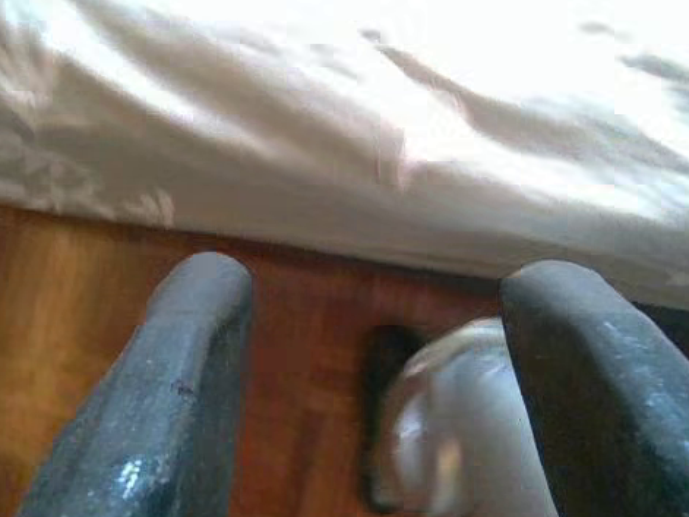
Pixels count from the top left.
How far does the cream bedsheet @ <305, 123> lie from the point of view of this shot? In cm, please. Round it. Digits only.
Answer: 28
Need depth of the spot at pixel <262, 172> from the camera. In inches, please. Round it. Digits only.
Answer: 12
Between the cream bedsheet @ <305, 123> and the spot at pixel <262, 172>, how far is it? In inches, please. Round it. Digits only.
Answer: 2
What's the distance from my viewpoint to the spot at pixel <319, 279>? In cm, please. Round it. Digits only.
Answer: 68
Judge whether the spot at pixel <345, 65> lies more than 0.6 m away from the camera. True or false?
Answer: false
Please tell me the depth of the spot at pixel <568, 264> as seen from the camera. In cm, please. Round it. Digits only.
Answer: 10
